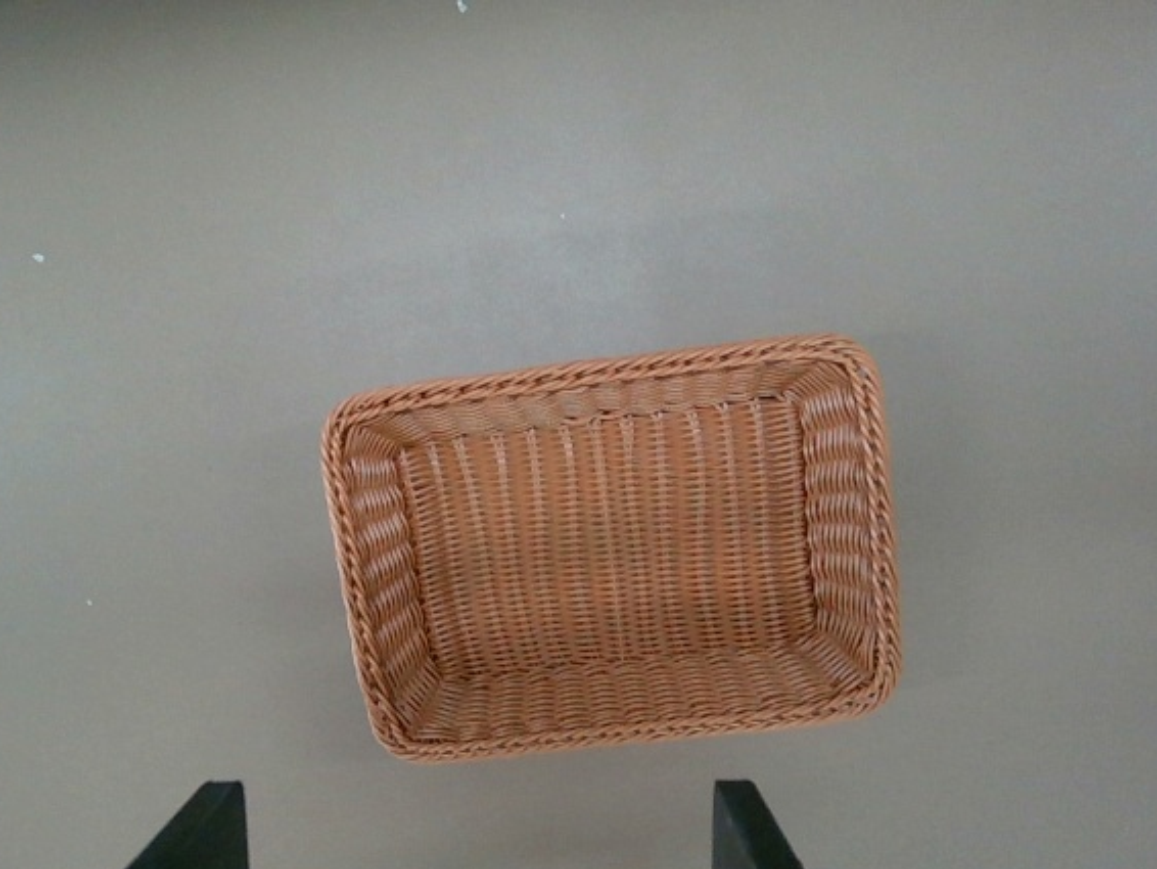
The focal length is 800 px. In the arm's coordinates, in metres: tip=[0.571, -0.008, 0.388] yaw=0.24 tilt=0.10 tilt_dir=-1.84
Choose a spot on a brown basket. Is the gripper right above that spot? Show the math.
Brown basket: at (622, 551)
Spot straight below the gripper: (545, 489)
Offset right in the picture: about 0.054 m
Offset up in the picture: about -0.044 m
Picture right, in the arm's axes = (cos(yaw), sin(yaw)) = (cos(0.24), sin(0.24)) = (0.971, 0.238)
Picture up, in the arm's axes = (-sin(yaw), cos(yaw)) = (-0.238, 0.971)
Move = offset right * picture right + offset up * picture up = 0.054 * (0.971, 0.238) + (-0.044) * (-0.238, 0.971) = (0.063, -0.030) m
New position = tip + move = (0.571, -0.008) + (0.063, -0.030) = (0.634, -0.038) m
Length of the move = sqrt(0.063^2 + (-0.030)^2) = 0.070 m
Lined up (within 0.02 m)? 0.070 >= 0.02, so no
